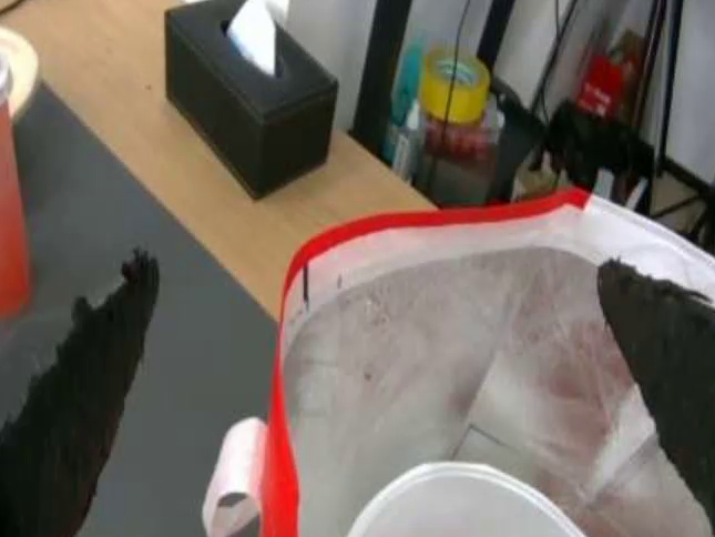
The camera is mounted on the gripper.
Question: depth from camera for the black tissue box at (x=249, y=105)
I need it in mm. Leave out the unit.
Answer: 611

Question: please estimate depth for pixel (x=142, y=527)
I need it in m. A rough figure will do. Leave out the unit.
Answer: 0.43

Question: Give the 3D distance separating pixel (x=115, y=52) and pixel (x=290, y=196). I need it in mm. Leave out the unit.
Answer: 329

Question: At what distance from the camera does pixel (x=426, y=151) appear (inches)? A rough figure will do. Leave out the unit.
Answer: 39

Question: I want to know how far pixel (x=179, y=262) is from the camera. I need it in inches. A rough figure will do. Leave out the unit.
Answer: 23

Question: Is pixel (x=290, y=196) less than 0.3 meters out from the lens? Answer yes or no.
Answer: no

